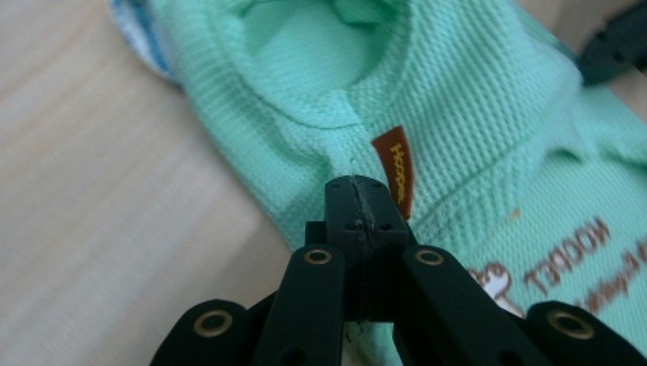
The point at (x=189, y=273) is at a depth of 10.5 cm.
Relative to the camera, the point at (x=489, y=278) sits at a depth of 9.9 cm.
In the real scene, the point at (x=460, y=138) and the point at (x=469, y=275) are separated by 4.6 cm, point to point.
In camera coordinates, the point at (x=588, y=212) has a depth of 11.8 cm.
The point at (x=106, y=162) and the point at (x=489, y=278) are 12.9 cm apart.
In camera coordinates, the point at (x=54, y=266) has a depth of 10.0 cm.
